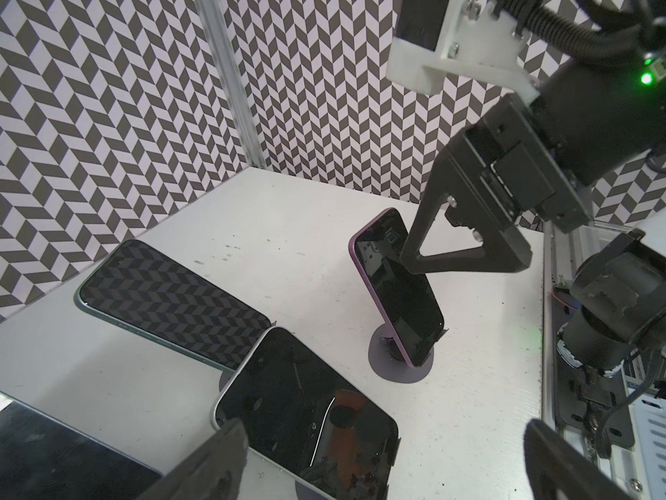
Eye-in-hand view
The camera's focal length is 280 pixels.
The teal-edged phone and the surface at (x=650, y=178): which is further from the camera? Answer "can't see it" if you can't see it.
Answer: The surface at (x=650, y=178)
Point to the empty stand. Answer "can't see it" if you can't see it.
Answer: can't see it
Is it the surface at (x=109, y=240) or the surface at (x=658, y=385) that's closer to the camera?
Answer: The surface at (x=658, y=385)
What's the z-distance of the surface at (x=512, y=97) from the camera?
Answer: About 11.6 centimeters
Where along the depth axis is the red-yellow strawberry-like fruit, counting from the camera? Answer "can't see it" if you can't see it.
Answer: can't see it
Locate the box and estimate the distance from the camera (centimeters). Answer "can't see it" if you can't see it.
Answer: can't see it
